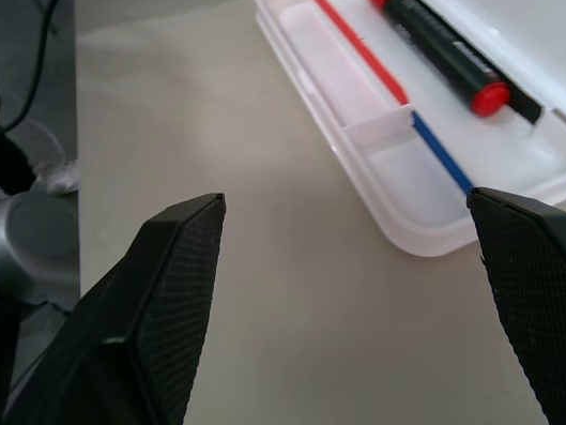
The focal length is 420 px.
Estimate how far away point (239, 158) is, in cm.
20.2
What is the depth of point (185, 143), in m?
0.21
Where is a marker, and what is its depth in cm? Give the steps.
Location: (474, 79)
Endpoints: (422, 52), (449, 28)
Apparent span = sqrt((449 - 422)**2 + (52 - 28)**2) = 36 px
Physical span ~ 1.8 cm
Depth = focal length * physical span / apparent span = 420 * 1.8 / 36 = 21.0 cm
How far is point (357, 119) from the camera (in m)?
0.21
